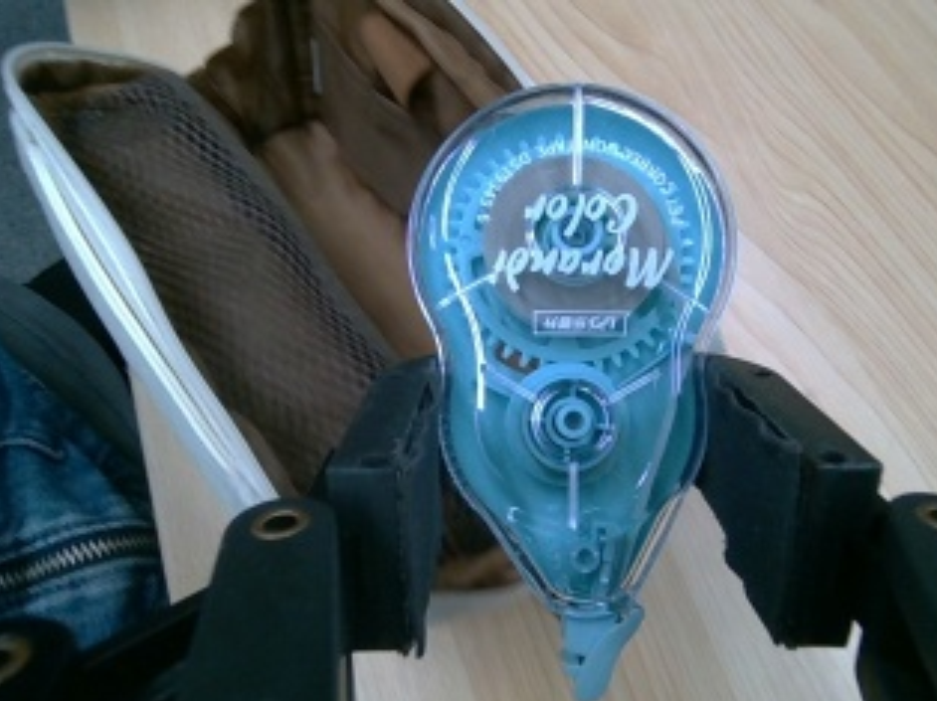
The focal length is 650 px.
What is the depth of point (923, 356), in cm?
24.9
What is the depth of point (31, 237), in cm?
92.3
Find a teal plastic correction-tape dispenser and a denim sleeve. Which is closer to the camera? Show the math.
Teal plastic correction-tape dispenser: at (571, 249), depth ≈ 9.2 cm
Denim sleeve: at (16, 502), depth ≈ 22.3 cm
Comparison: 9.2 < 22.3
Answer: teal plastic correction-tape dispenser
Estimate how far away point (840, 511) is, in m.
0.070
